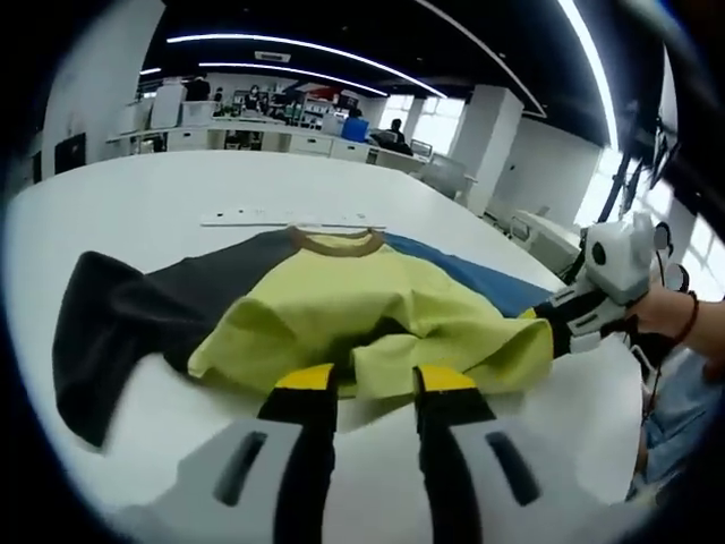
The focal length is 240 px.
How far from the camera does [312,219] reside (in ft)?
1.138

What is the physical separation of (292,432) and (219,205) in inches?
14.21

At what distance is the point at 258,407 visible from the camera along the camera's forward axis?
114 millimetres

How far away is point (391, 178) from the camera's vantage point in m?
0.790

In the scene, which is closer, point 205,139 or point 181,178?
point 181,178

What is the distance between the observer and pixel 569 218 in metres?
3.178

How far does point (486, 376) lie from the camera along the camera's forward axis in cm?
14.8

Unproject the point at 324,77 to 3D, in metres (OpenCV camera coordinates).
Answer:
(-1.224, -4.743, 4.505)

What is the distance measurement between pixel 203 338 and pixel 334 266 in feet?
0.504

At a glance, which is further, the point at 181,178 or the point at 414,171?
the point at 414,171

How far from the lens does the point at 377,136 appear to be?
92.84 inches

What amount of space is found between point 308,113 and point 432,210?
17.841ft

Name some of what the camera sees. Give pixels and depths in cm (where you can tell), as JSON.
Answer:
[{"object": "garment", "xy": [340, 312], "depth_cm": 13.0}, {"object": "white desk", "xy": [136, 204]}]

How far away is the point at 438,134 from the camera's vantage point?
4.654 meters

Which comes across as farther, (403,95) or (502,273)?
(403,95)

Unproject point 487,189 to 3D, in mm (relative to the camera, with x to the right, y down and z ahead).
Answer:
(2120, -1437, 3920)

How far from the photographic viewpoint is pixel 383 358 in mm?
145

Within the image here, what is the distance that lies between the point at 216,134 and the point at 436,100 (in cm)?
500.5
